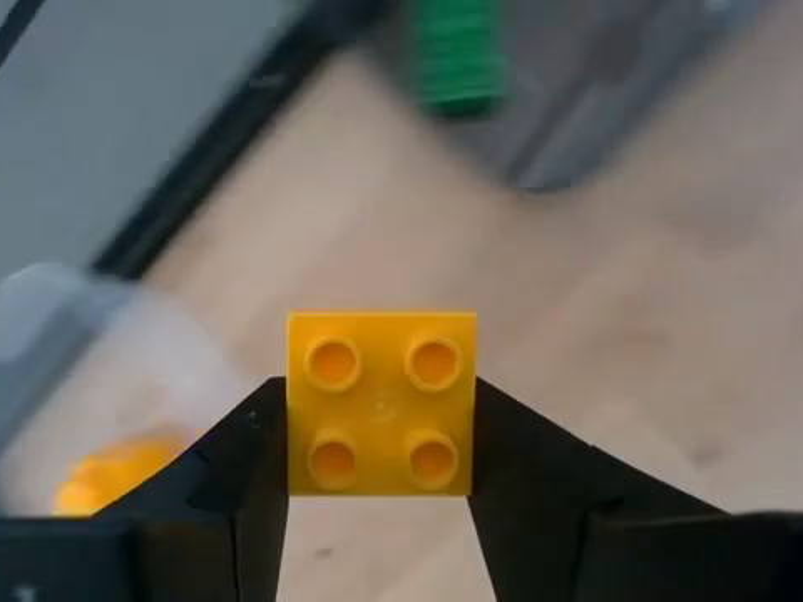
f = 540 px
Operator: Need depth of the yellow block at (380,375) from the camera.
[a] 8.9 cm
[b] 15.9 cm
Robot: [a] 8.9 cm
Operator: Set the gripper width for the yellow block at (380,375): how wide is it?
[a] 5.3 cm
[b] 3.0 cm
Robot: [b] 3.0 cm
